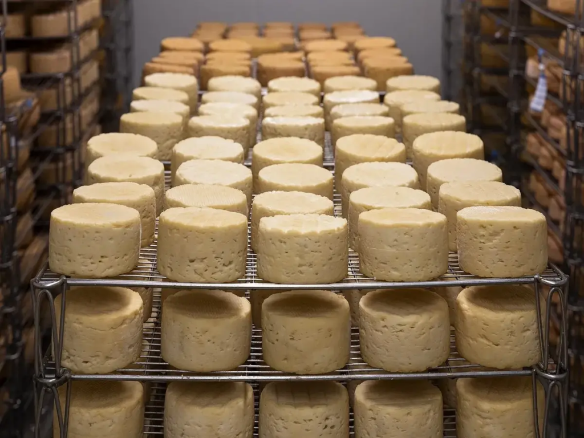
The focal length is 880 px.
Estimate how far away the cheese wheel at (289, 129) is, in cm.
322.3
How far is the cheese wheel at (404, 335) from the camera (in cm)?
209.6
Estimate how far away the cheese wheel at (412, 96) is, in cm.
360.5
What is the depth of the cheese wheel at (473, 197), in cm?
235.2
